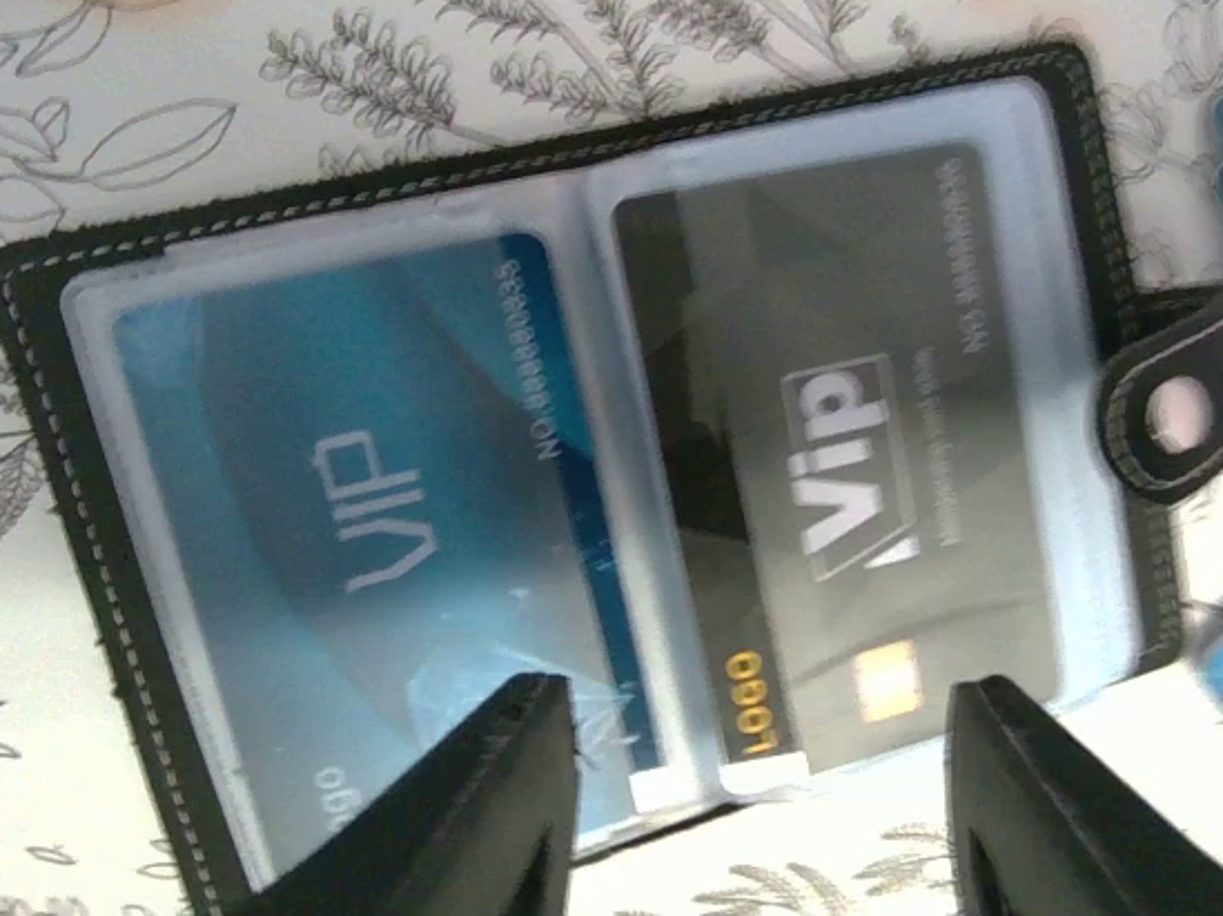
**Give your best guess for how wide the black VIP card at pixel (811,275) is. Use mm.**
53

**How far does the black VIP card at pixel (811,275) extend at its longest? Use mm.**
86

